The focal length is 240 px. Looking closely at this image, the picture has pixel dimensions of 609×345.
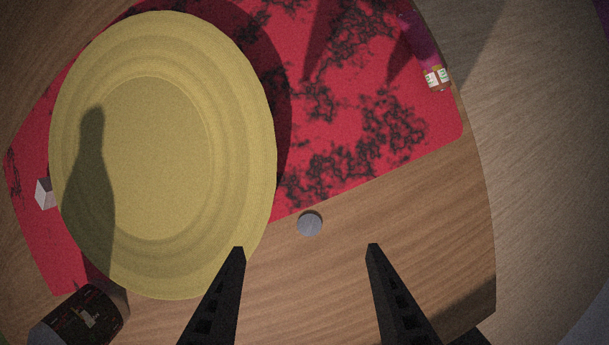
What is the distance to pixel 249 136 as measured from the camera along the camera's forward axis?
15.3 centimetres

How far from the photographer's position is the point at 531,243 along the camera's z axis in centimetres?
119.4

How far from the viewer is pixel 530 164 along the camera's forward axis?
3.624ft

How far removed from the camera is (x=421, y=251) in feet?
0.615

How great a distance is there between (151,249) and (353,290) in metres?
0.181

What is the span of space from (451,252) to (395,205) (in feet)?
0.270

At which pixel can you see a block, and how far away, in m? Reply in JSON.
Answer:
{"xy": [44, 193], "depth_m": 0.147}

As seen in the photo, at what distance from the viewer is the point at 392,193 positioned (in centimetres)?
17.9

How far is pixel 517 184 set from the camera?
112.0cm

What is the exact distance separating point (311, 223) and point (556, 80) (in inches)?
88.12

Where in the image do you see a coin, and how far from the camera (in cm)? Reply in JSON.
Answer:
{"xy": [309, 224], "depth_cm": 17.9}

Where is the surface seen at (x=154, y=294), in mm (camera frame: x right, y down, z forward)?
(-131, 107, 165)

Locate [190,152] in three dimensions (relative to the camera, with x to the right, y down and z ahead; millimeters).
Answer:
(-84, -15, 165)

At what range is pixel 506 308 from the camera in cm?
128.0

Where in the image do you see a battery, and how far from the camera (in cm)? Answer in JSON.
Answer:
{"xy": [424, 50], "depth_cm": 14.6}

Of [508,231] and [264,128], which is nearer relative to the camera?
[264,128]

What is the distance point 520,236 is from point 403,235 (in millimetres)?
1789

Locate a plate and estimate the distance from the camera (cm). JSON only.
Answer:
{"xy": [163, 154], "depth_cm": 16.5}

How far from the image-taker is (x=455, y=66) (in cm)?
101.6
